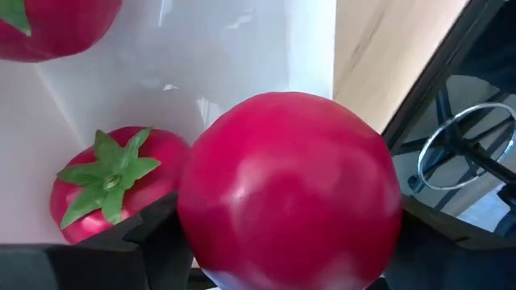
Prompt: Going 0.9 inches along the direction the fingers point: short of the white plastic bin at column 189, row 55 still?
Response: Yes

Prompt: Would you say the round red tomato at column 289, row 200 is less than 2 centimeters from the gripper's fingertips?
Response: No

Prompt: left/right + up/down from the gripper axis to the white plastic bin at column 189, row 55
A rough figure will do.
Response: Left: 0.05 meters, then up: 0.05 meters

